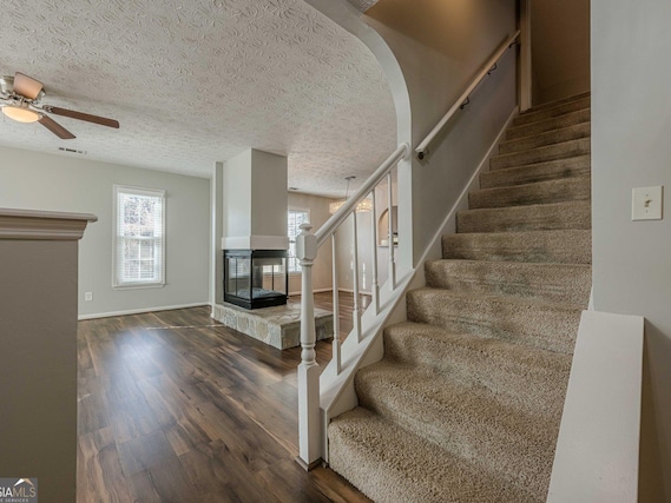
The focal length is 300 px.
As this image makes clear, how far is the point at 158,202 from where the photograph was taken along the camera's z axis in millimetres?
5223

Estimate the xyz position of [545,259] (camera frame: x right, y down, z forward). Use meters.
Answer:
(1.28, 0.05, 1.78)

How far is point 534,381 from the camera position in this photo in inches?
47.8

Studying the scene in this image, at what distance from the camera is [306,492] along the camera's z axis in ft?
4.28

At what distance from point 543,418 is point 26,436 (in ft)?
5.38

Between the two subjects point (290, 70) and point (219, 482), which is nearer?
point (219, 482)

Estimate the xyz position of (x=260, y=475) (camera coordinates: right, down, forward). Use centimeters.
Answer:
(-36, 106, 141)

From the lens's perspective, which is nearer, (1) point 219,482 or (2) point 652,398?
(2) point 652,398

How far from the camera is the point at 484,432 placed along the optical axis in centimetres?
114

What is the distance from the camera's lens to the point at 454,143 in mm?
2389

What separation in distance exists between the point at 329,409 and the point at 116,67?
2.93 m

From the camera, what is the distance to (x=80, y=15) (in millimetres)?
1838

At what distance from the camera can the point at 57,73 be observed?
241cm

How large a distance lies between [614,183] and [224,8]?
220cm

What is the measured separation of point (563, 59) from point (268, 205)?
4527mm

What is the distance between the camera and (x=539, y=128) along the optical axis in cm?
284

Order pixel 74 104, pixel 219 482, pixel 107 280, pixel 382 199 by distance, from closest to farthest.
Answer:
pixel 219 482
pixel 74 104
pixel 107 280
pixel 382 199

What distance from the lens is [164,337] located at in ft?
12.0

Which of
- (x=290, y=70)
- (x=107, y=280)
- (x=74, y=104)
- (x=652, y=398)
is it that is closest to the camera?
(x=652, y=398)

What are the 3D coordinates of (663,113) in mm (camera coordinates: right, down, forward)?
(1089, -458, 970)

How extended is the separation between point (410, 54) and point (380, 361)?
203cm

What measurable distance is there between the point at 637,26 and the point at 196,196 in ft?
19.3

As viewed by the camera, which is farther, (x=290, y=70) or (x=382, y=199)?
(x=382, y=199)
